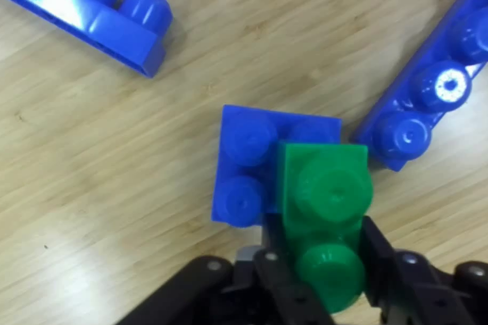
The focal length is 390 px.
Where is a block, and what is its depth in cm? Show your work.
Location: (323, 177)
Edges: (283, 227), (359, 229)
Apparent span = √((359 − 283)² + (229 − 227)²) = 76 px
Physical span ≈ 3.0 cm
Depth = focal length × physical span ÷ apparent span = 390 × 3.0 ÷ 76 = 15.4 cm
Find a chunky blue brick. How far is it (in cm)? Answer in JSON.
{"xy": [468, 41], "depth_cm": 19.6}
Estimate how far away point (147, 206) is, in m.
0.249
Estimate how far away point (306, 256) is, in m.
0.142
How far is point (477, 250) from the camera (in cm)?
25.6
